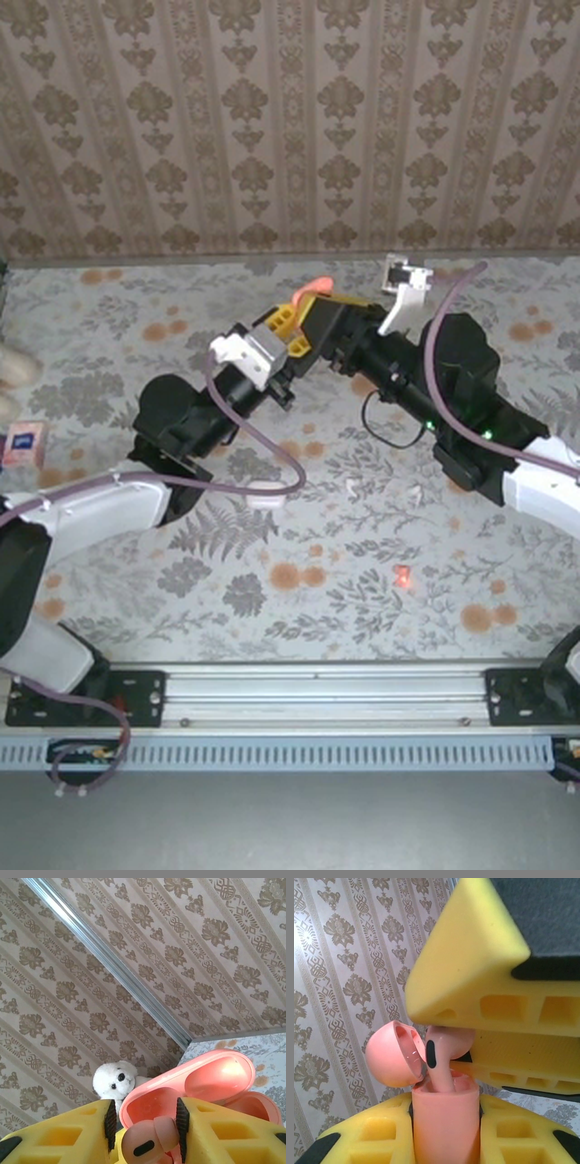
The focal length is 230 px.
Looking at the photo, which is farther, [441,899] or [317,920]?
[441,899]

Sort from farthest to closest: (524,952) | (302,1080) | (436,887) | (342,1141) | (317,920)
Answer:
(436,887)
(317,920)
(302,1080)
(342,1141)
(524,952)

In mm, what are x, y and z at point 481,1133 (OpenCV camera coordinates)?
(12, 31, 63)

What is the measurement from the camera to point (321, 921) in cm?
49.2

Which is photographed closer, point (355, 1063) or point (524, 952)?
point (524, 952)

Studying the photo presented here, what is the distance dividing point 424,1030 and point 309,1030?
28.6cm

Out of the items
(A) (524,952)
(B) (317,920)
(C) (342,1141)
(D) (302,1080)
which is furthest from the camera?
(B) (317,920)

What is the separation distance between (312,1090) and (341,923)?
361 millimetres

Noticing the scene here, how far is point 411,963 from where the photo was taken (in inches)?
25.12

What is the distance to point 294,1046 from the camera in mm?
441

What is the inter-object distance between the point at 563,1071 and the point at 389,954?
57.4 centimetres

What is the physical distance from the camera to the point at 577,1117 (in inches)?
21.40

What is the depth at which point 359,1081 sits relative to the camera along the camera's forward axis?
514 millimetres

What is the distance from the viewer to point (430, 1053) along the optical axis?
6.8 centimetres

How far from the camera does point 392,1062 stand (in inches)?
2.72

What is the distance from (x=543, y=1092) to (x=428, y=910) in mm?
709

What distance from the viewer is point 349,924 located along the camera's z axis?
53.2 centimetres

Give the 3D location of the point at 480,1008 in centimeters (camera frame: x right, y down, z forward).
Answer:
(0.9, -0.3, 5.1)

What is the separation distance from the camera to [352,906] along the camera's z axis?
54.1 cm

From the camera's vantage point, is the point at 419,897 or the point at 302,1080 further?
the point at 419,897

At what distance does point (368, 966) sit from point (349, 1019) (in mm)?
136

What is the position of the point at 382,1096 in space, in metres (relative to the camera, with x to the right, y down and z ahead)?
(-0.129, 0.177, 0.545)

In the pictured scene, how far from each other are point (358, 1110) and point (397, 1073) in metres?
0.50
